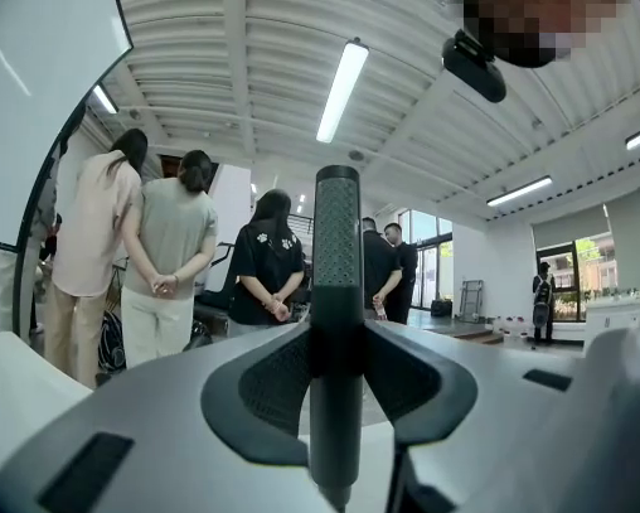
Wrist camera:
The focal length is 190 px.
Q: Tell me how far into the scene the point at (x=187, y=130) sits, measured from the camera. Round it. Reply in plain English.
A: The image puts the point at (x=187, y=130) at a depth of 2.3 m.
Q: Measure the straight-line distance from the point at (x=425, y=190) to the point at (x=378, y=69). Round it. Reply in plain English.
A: The segment joining the point at (x=425, y=190) and the point at (x=378, y=69) has a length of 2.4 m.
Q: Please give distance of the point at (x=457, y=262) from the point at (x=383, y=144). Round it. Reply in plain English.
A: Between the point at (x=457, y=262) and the point at (x=383, y=144), the distance is 4.2 m.
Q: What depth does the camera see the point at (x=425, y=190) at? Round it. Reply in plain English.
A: Along the camera's viewing axis, the point at (x=425, y=190) is 3.1 m out.
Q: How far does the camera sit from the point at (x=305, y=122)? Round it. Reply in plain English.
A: Relative to the camera, the point at (x=305, y=122) sits at a depth of 2.0 m.
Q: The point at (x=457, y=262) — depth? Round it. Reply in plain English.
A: The estimated depth of the point at (x=457, y=262) from the camera is 4.5 m.
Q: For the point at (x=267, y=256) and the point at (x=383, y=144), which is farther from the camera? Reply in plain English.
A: Measured from the camera, the farther of the point at (x=267, y=256) and the point at (x=383, y=144) is the point at (x=383, y=144).
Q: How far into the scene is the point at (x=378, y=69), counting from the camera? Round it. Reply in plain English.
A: Seen from the camera, the point at (x=378, y=69) lies at a depth of 1.2 m.
